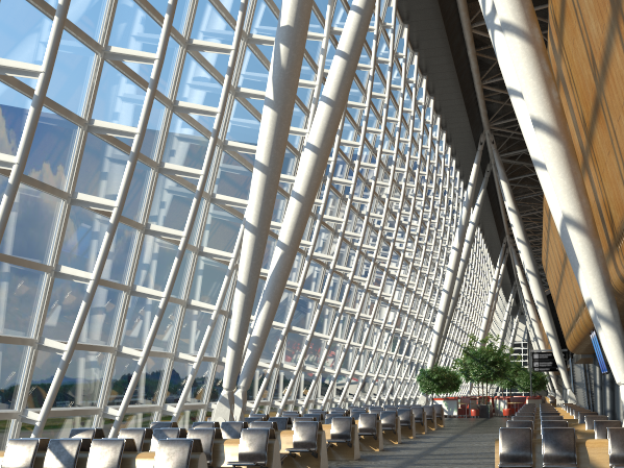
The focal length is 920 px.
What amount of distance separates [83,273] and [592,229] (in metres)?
8.53

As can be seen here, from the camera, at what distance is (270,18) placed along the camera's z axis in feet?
67.9

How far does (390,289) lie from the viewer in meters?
41.6

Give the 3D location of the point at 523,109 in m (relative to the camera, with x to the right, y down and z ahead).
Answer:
(4.25, -2.46, 19.24)

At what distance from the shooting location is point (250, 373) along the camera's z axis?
1868cm

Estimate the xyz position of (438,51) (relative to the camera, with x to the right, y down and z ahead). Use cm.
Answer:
(467, -673, 3573)

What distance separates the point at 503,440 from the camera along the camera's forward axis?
12.1 metres

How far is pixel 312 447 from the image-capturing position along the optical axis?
1534cm

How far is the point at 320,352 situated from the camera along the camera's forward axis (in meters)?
31.2

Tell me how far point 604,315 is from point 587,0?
6.23 metres

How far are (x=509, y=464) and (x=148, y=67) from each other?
875 cm

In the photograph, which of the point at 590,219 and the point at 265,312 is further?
the point at 265,312

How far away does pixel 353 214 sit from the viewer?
31.9 metres

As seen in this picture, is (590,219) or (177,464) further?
(590,219)

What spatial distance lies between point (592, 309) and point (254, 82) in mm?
8552

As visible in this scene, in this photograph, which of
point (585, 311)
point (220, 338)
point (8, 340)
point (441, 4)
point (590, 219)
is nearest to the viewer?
point (8, 340)

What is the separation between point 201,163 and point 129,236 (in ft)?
9.91

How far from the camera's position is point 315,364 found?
30.8 metres

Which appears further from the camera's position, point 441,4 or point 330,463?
point 441,4

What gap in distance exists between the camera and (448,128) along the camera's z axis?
45.8 metres

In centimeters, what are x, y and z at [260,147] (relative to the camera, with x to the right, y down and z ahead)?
(-95, -157, 1718)

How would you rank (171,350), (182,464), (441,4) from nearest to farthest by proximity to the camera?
(182,464), (171,350), (441,4)

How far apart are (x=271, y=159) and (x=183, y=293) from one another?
3.56 meters
